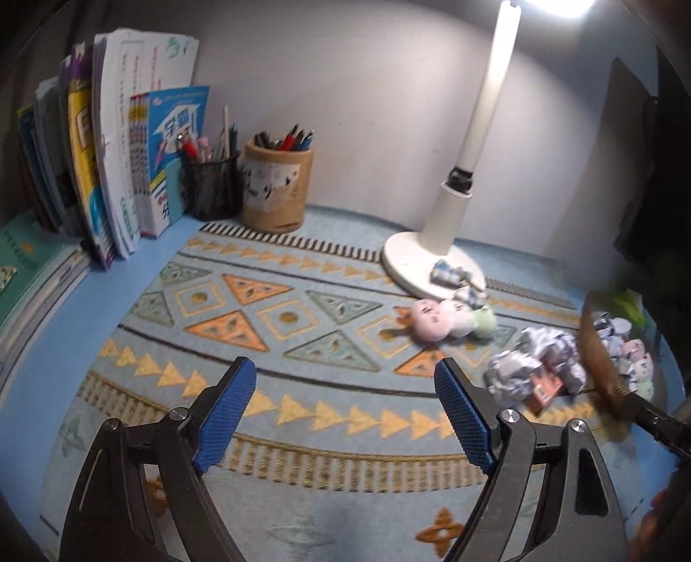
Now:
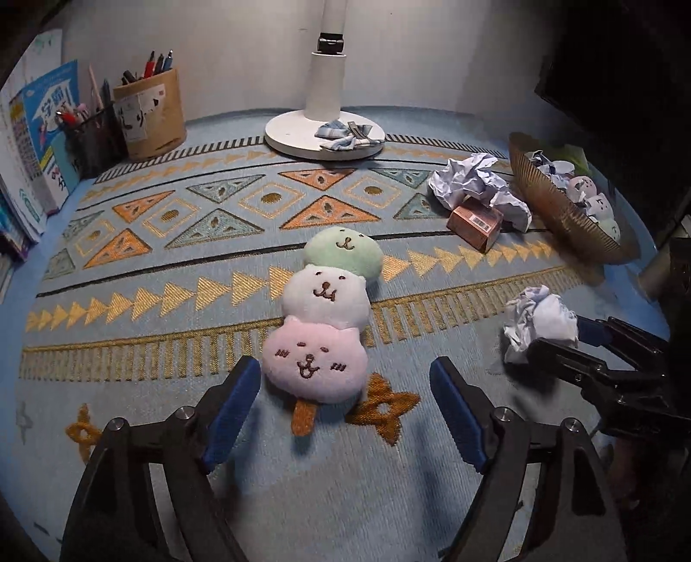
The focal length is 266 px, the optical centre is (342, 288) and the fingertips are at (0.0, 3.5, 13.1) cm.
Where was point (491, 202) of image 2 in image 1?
[556, 370]
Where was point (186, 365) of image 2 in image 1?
[297, 475]
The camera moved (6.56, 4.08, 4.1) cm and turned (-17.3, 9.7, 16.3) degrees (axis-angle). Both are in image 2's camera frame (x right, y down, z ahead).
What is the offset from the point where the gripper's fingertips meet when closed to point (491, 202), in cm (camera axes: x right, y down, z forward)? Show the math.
Same point in image 1: (556, 370)
Lens distortion: too large to triangulate
Estimated depth ≈ 22.1 cm
Right of the camera ≈ 14.6 cm
Down from the camera ≈ -8.5 cm
From the fingertips = (right, down, depth) - fingertips = (14.6, -8.5, 22.1) - (0.0, 3.5, 13.1) = (14.6, -12.0, 9.0) cm
If I closed now, would that point be between the fingertips? no
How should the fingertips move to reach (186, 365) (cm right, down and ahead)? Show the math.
Same point in image 1: (297, 475)
Lens distortion: too large to triangulate
Estimated depth ≈ 13.4 cm
Right of the camera ≈ -9.3 cm
Down from the camera ≈ 4.5 cm
From the fingertips = (right, down, depth) - fingertips = (-9.3, 4.5, 13.4) - (0.0, 3.5, 13.1) = (-9.3, 1.0, 0.3) cm
If I closed now, would that point be between the fingertips? no
